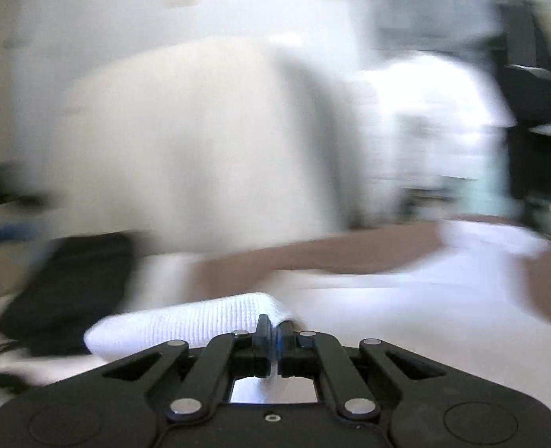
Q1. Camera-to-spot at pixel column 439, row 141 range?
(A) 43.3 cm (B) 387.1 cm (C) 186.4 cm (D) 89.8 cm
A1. (D) 89.8 cm

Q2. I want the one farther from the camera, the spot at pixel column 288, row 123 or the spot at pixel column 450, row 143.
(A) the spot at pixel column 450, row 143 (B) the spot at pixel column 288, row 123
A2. (A) the spot at pixel column 450, row 143

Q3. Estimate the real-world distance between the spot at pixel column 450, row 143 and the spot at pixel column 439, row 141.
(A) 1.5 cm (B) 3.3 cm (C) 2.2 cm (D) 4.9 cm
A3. (D) 4.9 cm

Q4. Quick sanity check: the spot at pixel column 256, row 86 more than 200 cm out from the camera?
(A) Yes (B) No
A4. (B) No

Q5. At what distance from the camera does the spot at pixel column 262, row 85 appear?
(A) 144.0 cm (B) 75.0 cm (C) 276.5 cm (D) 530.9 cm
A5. (B) 75.0 cm

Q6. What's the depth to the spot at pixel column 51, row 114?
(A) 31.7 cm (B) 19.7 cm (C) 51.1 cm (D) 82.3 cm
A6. (D) 82.3 cm

